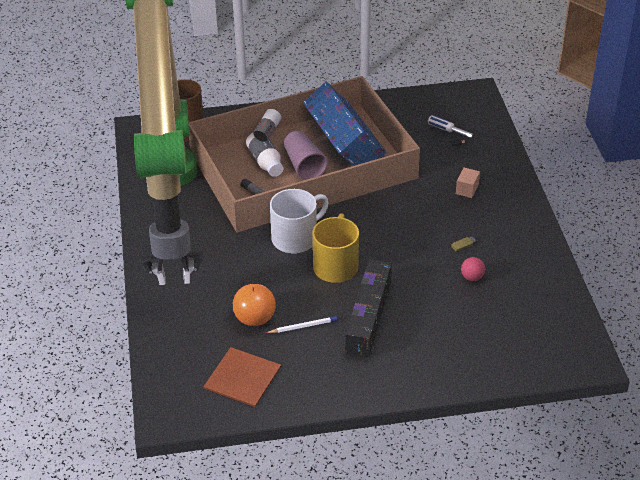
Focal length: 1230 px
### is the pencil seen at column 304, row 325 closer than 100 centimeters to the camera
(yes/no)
No

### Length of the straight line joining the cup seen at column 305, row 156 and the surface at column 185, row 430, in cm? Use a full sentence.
The vector from the cup seen at column 305, row 156 to the surface at column 185, row 430 has a length of 64 centimeters.

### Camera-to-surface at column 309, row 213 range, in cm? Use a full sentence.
Looking through the camera, the surface at column 309, row 213 is about 222 centimeters away.

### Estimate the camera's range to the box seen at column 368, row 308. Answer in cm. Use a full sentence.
The range from the camera to the box seen at column 368, row 308 is 209 centimeters.

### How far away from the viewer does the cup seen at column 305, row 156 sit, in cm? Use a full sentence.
The distance from the camera to the cup seen at column 305, row 156 is 236 centimeters.

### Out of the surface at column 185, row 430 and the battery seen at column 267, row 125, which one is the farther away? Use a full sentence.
Of the surface at column 185, row 430 and the battery seen at column 267, row 125, the one sitting further away is the battery seen at column 267, row 125.

